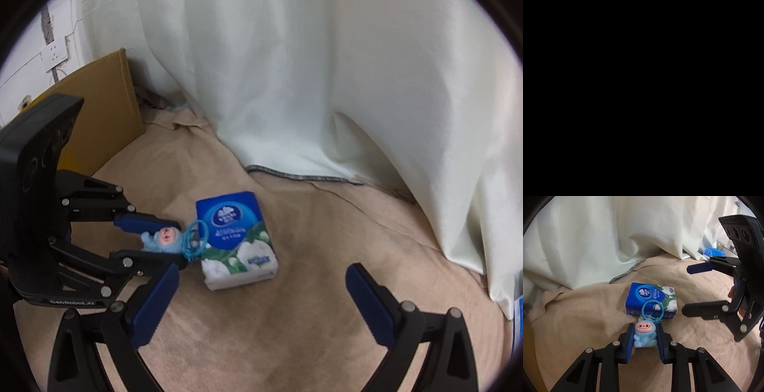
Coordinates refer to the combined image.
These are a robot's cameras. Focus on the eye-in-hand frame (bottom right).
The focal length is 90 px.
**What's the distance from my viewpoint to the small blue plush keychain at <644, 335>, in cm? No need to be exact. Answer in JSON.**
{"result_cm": 9}

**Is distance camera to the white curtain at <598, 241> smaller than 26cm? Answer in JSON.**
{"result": true}

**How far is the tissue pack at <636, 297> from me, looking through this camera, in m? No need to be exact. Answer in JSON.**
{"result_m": 0.12}

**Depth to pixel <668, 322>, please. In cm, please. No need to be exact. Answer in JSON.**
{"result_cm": 12}

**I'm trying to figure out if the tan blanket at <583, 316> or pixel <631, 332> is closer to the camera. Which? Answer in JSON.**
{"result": "pixel <631, 332>"}

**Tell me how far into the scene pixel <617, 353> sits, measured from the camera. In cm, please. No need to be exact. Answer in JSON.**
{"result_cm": 6}

